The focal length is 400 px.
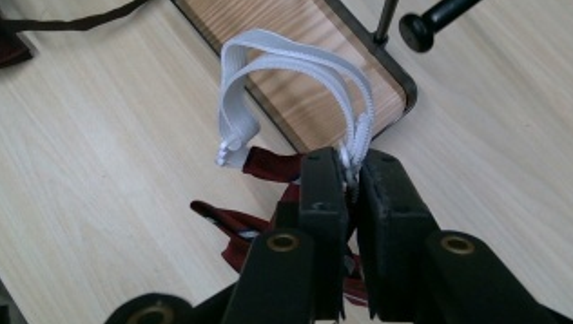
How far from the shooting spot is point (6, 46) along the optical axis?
316 mm

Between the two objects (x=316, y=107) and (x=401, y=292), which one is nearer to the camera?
(x=401, y=292)

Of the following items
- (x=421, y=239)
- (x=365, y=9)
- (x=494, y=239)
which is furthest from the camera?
(x=365, y=9)

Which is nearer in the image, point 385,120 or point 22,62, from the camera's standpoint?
point 385,120

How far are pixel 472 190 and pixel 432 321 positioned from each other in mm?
261

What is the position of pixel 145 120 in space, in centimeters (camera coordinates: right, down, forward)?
(-11.0, -3.3, 31.5)

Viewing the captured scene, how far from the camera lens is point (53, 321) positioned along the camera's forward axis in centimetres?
29.7

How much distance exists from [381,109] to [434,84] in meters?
0.053

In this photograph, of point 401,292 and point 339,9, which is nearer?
point 401,292

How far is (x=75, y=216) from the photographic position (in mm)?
307

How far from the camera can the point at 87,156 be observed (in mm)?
313

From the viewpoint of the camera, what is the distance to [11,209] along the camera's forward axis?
0.310 meters

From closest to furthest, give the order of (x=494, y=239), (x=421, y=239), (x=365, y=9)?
(x=421, y=239) → (x=494, y=239) → (x=365, y=9)

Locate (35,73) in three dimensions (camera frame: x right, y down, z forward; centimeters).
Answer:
(-20.1, -7.2, 32.4)

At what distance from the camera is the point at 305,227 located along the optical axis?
77 millimetres

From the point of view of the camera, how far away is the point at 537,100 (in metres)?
0.304

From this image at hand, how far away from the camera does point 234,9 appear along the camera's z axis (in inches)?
12.35

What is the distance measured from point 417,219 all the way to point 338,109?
9.18 inches

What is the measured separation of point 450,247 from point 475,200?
256mm

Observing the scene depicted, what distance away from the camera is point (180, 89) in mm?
317

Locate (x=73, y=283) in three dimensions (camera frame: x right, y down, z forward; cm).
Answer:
(-15.6, 8.9, 30.0)

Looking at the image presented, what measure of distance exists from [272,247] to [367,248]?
25 mm
